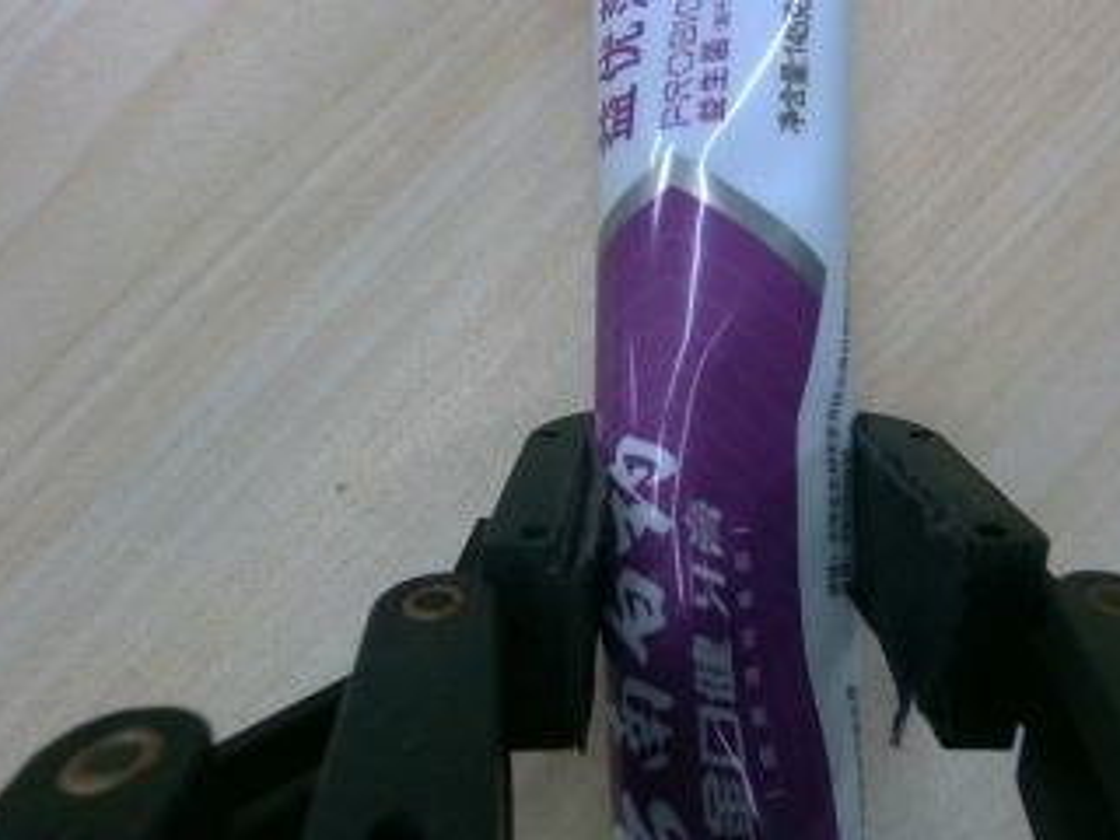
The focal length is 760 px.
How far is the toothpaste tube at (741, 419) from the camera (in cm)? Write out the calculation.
Physical span ≈ 2.9 cm
Opposite edges: (595, 422), (853, 417)
Span in pixels = sqrt((853 - 595)^2 + (422 - 417)^2) = 258 px
Distance from the camera = focal length * physical span / span in pixels = 760 * 2.9 / 258 = 8.5 cm
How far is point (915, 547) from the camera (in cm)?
7.4
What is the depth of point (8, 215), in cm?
11.7
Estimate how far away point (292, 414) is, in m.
0.115
